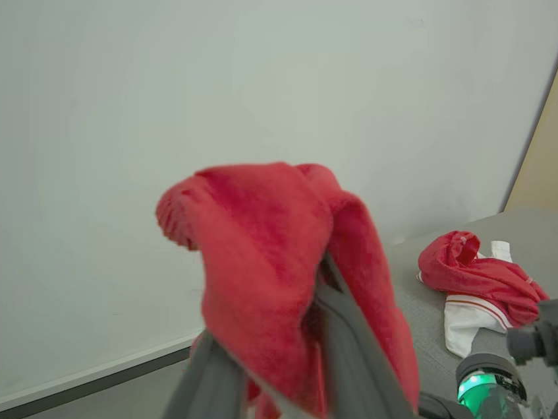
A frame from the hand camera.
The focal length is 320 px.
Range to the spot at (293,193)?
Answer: roughly 8.5 cm
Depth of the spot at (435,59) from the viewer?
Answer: roughly 93.2 cm
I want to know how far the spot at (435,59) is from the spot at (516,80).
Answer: roughly 57.3 cm
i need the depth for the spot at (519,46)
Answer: roughly 116.8 cm
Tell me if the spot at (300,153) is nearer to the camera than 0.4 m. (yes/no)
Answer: no
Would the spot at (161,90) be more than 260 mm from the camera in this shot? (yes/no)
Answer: yes
